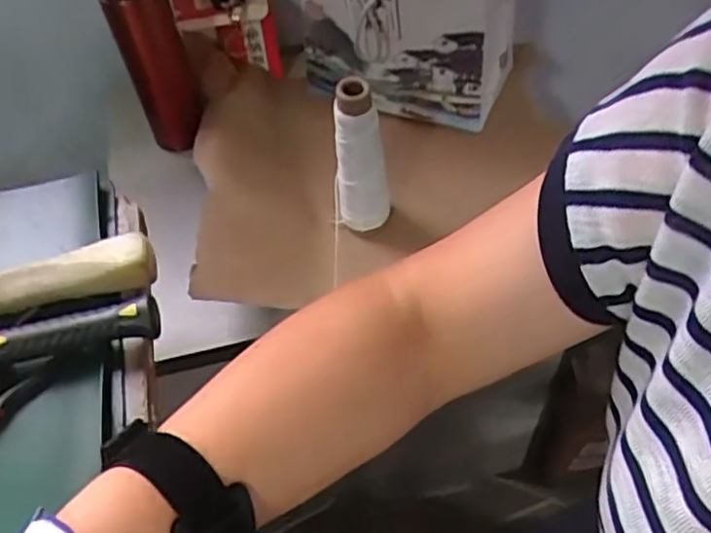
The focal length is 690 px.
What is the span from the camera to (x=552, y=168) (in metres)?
0.297

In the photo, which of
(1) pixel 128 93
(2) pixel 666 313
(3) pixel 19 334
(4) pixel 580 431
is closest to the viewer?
(2) pixel 666 313

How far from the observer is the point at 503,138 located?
0.869 meters

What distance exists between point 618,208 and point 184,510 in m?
0.202

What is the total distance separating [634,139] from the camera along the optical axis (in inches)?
10.35

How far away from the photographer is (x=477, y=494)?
124.1cm

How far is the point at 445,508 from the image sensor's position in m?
1.233

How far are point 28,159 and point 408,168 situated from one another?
21.90 inches

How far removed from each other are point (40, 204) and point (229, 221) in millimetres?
335

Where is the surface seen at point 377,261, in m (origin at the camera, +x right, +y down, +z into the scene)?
(0.025, -0.006, 0.788)

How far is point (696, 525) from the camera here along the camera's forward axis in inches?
9.92

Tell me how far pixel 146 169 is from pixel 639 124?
747mm

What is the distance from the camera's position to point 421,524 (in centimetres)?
120.4

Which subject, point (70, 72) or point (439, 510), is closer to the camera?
point (70, 72)

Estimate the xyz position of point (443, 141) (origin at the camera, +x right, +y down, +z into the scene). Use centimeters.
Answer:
(10.4, -14.8, 81.9)

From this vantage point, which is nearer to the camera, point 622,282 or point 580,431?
point 622,282

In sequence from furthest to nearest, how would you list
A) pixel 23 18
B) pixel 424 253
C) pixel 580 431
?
pixel 580 431
pixel 23 18
pixel 424 253

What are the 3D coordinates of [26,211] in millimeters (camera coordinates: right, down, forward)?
(-268, -45, 565)

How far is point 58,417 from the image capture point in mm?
459

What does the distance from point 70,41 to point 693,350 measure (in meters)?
0.579

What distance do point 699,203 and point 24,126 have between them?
2.815 feet

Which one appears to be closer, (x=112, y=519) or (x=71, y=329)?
(x=112, y=519)

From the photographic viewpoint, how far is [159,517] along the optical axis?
0.255 m
